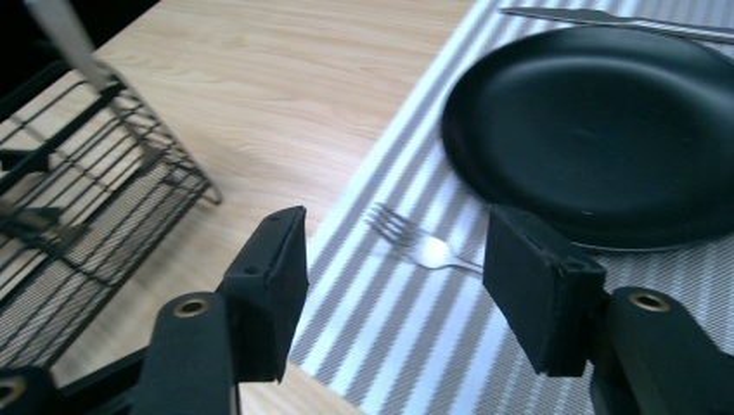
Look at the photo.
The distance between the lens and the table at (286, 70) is 41.5 centimetres.
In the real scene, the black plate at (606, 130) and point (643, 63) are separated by 7.1 centimetres, point to point.
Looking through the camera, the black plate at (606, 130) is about 27.3 centimetres away.
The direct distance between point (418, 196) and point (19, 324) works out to 33.0 centimetres.
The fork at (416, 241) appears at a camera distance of 26.7 centimetres.
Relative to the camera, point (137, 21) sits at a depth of 56.9 centimetres.
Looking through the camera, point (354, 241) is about 27.8 centimetres away.
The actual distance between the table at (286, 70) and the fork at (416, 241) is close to 26.1 centimetres.
